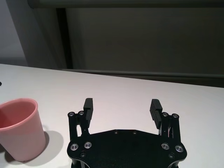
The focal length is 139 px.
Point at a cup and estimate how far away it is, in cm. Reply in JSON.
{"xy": [19, 129], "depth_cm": 18.5}
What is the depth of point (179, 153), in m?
0.10
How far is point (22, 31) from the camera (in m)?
0.57
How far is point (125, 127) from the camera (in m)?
0.28
